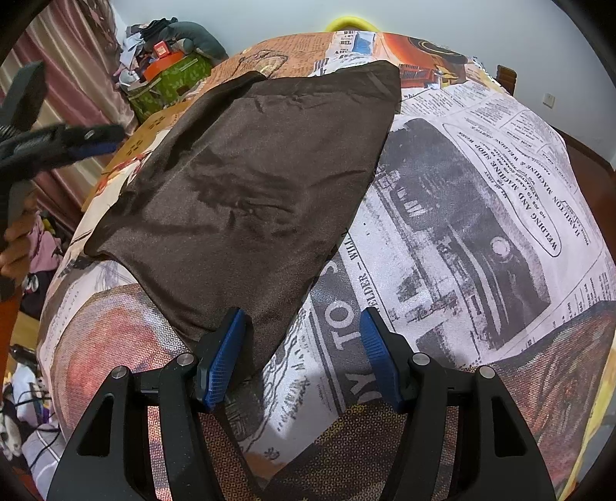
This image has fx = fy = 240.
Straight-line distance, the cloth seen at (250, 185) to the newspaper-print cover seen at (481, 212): 15.9 centimeters.
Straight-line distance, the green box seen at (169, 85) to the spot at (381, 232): 158.9 centimeters.
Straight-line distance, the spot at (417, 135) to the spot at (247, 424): 21.2 centimeters.
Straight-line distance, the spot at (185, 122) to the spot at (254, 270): 19.8 centimeters.
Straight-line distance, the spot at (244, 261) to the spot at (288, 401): 8.0 centimeters.
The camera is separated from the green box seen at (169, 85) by 100.2 centimeters.
